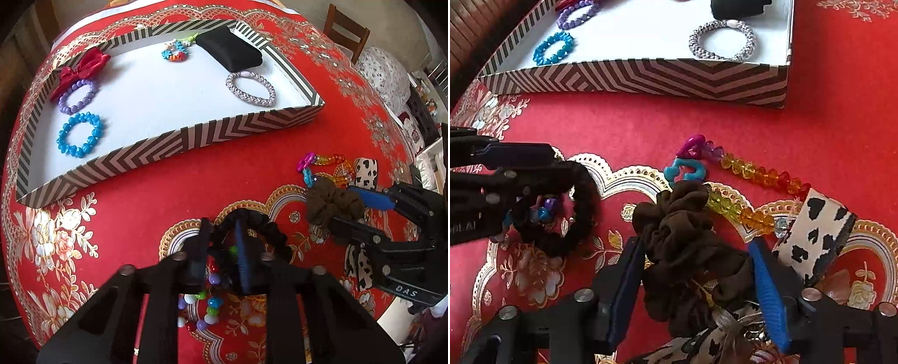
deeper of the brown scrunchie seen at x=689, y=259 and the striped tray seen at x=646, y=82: The striped tray.
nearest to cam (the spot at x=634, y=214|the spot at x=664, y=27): The spot at x=634, y=214.
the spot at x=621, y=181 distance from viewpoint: 6.5 inches.
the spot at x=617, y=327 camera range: 2.8 inches.
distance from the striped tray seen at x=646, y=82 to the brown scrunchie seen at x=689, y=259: 4.7 inches.
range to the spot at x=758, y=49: 7.0 inches.
